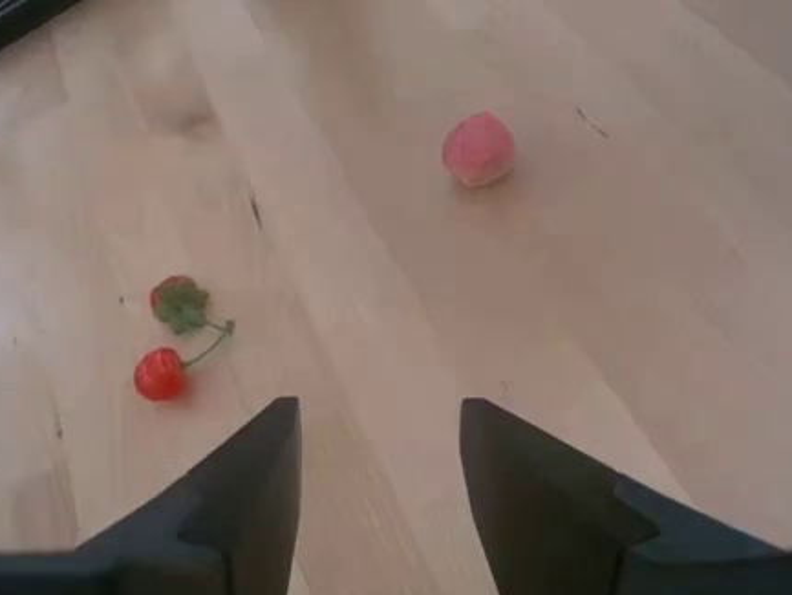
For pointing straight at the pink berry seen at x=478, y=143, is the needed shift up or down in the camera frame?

up

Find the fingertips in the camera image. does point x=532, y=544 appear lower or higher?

lower

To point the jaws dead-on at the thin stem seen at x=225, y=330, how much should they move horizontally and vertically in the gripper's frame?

left by 6.8 centimetres, down by 4.8 centimetres

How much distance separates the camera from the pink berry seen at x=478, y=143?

about 26.6 centimetres

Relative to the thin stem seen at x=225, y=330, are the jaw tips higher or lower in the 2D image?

lower

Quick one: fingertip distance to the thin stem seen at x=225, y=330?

about 20.0 centimetres

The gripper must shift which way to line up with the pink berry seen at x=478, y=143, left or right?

right

